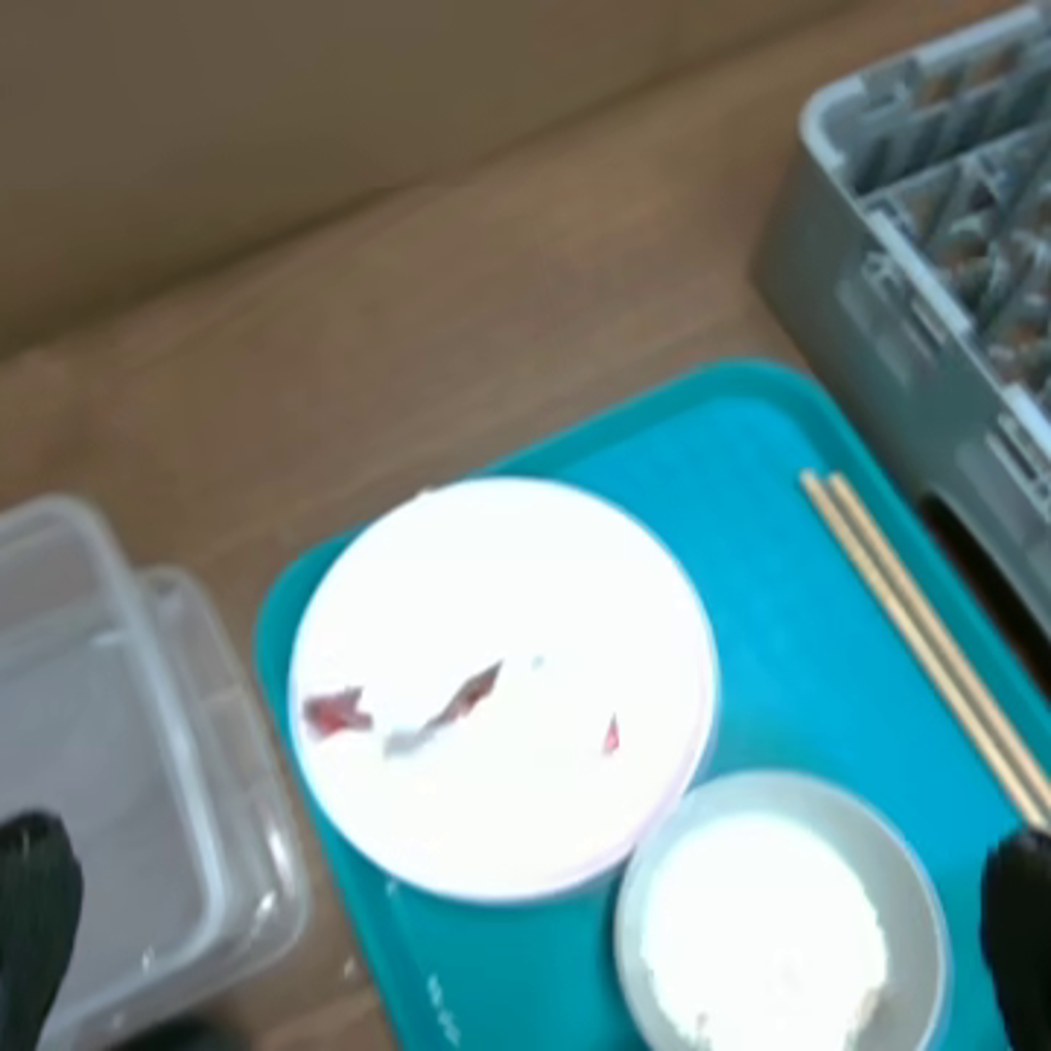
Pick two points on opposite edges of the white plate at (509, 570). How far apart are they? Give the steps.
Real size ≈ 18.4 cm
Opposite edges: (354, 841), (645, 533)
Size in pixels = √((645 - 354)² + (841 - 533)²) = 424 px
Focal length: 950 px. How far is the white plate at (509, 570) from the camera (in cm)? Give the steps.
Depth = focal length · real size / size in pixels = 950 · 18.4 / 424 = 41.2 cm
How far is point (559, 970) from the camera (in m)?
0.391
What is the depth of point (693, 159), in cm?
54.6
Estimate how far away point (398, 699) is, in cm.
42.9
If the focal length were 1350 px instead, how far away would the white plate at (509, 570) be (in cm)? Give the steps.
Depth = focal length · real size / size in pixels = 1350 · 18.4 / 424 = 58.6 cm
